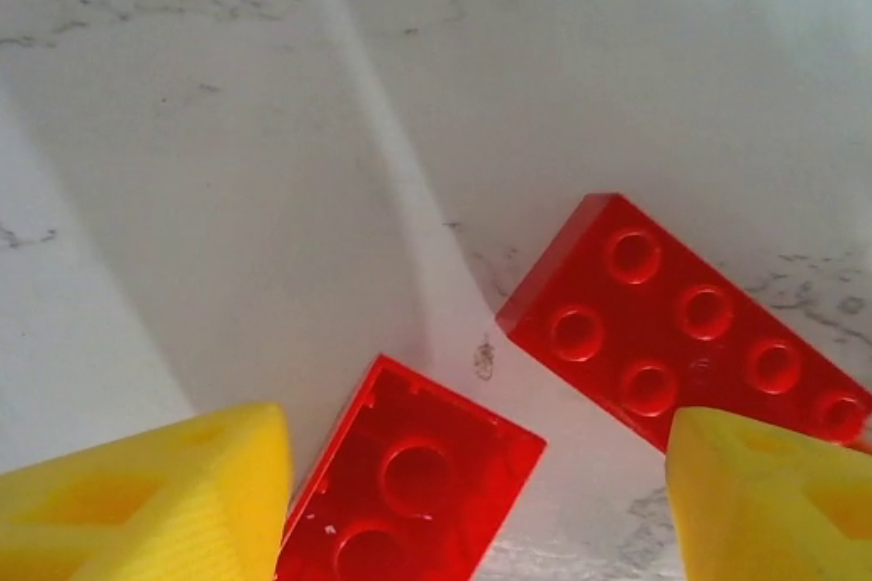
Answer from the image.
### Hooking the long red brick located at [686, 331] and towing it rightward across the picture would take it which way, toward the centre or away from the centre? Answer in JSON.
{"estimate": "away from the centre"}

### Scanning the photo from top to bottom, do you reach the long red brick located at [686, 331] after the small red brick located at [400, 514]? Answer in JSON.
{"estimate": "no"}

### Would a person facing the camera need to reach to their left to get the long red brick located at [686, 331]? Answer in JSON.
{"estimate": "yes"}

